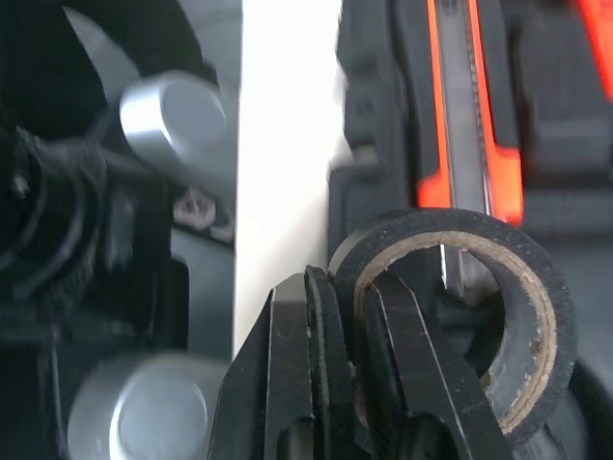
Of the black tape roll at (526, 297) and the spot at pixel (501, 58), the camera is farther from the spot at pixel (501, 58).
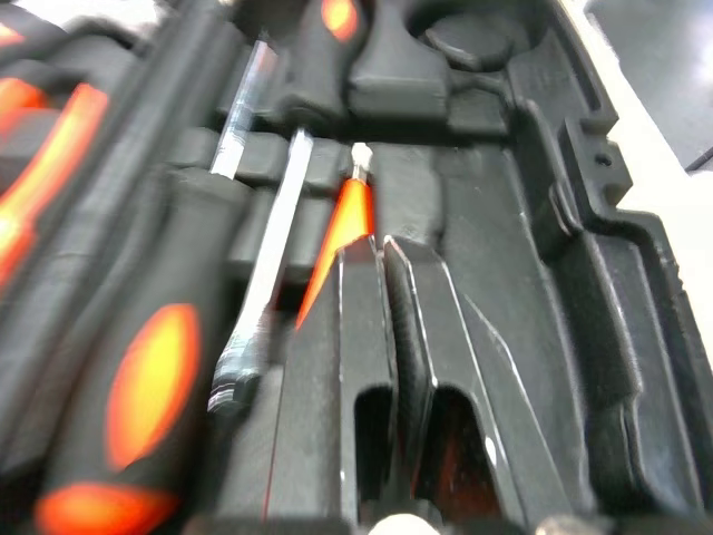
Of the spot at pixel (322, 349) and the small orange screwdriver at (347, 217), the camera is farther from the small orange screwdriver at (347, 217).
